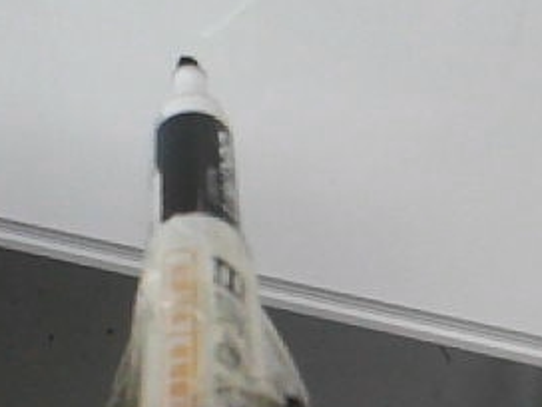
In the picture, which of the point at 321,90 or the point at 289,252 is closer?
the point at 321,90

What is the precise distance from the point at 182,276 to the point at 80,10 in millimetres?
267

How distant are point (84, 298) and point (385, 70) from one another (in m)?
0.824

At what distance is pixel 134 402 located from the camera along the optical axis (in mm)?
113

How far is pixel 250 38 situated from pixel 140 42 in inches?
1.70

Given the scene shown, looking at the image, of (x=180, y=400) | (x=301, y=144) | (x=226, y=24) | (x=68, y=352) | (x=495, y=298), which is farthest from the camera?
(x=68, y=352)

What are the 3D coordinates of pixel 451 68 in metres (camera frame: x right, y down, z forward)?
(0.065, -0.048, 0.365)

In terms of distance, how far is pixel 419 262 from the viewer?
43.2cm

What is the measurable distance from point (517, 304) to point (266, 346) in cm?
33.7

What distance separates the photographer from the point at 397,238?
16.72 inches

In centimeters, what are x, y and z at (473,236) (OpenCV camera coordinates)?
(8.4, 1.4, 41.7)

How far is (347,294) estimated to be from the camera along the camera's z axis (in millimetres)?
453

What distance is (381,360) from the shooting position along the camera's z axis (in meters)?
1.134

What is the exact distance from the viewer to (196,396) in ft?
0.358

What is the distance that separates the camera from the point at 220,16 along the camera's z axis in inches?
14.36

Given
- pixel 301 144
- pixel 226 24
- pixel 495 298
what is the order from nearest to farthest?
pixel 226 24 → pixel 301 144 → pixel 495 298

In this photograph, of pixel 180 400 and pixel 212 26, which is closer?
pixel 180 400

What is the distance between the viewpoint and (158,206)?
14.6 cm

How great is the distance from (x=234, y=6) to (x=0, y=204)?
15.9 cm

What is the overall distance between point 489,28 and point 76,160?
0.180 m

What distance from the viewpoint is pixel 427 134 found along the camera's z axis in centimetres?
38.6

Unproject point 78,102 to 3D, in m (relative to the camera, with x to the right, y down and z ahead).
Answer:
(-0.079, -0.042, 0.401)

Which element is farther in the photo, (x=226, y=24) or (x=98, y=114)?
(x=98, y=114)
